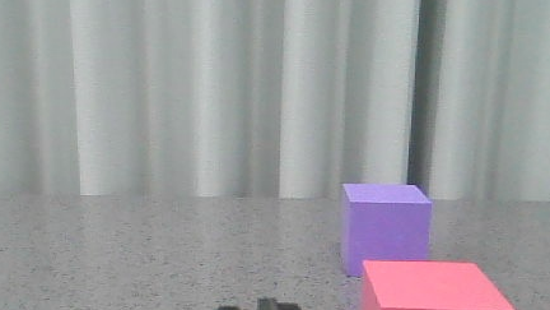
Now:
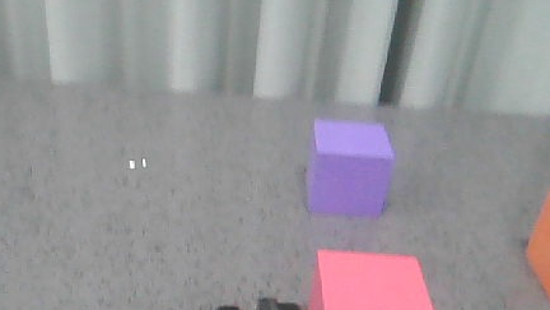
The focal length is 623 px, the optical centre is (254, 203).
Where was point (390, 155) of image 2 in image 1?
[427, 204]
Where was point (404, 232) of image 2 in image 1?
hidden
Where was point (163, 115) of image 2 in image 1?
[190, 213]
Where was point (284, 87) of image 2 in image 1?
[309, 189]
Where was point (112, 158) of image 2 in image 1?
[138, 243]
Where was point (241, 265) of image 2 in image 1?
out of view
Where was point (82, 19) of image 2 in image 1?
[111, 134]
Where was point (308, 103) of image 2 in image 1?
[336, 201]
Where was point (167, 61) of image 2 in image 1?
[193, 171]
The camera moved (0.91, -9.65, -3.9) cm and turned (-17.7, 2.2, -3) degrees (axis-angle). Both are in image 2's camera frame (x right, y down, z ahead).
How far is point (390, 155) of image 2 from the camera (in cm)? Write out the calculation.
In image 1: (427, 204)
Lens distortion: small
With the camera's turn undone = (427, 204) rotated by (17.7, -2.2, 3) degrees = (414, 15)
Parallax in y = 15 − 155 = -140 px
Pixels from centre = 15 − 203 = -188 px
Depth = (focal length × move down − pixels from centre × move ahead) / parallax = (623 × (-9.65) − (-188) × (-3.9)) / (-140) = (-6011.95 − 733.2) / (-140) = -6745.15 / (-140) = 48.2 cm
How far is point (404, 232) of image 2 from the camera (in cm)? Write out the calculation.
In image 1: hidden, so can't triangulate
Depth ≈ 49.4 cm
